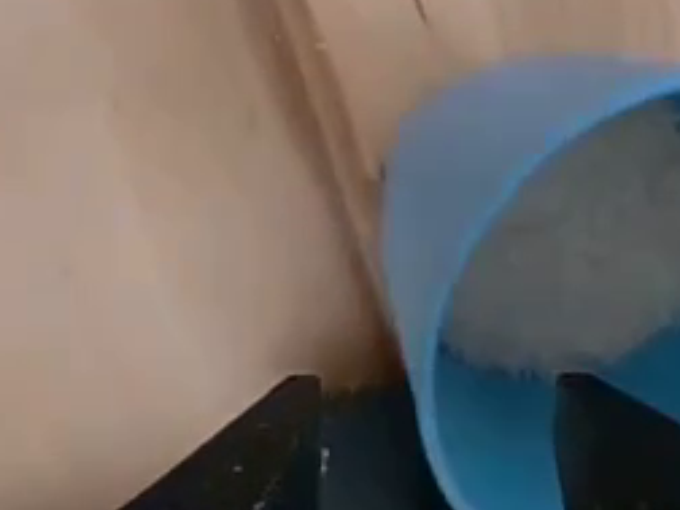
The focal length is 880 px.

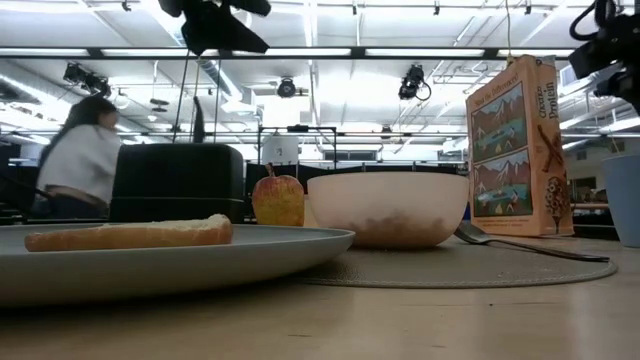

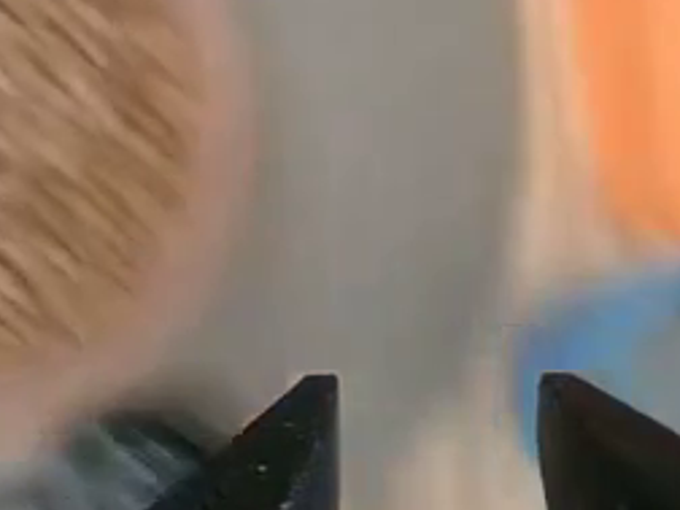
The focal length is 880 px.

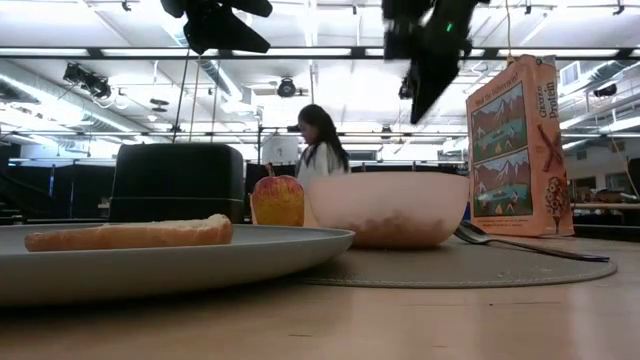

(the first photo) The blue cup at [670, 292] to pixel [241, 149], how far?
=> 10.4 cm
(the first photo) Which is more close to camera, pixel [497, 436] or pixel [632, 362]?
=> pixel [497, 436]
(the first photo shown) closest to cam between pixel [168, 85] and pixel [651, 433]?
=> pixel [651, 433]
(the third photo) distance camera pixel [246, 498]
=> 7.0 cm
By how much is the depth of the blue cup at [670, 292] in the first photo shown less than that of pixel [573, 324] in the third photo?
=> 7.9 cm
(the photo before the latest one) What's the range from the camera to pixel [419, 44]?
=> 27.4 cm
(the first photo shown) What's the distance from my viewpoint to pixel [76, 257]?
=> 19.9 cm
